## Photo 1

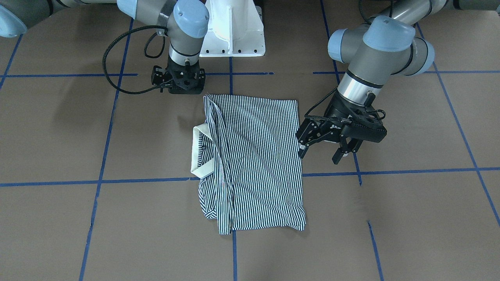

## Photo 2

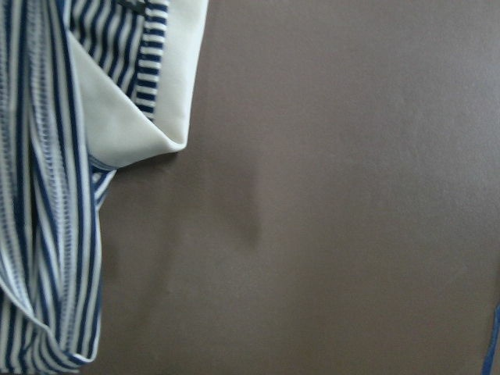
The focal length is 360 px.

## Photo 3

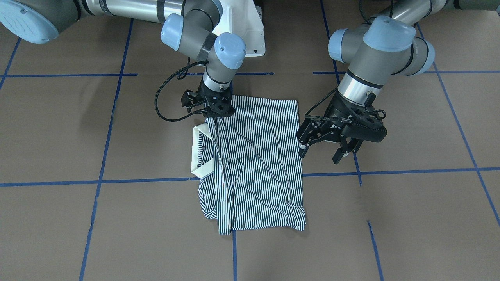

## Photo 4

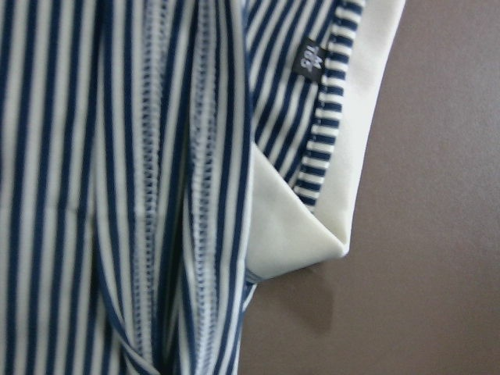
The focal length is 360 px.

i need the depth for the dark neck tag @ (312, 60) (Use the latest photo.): 141 mm
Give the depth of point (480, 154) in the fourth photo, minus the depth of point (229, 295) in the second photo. -39 mm
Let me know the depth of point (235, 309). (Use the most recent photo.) 136 mm
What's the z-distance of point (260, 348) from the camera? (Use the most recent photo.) 160 mm
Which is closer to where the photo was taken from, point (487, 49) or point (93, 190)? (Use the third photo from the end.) Point (93, 190)
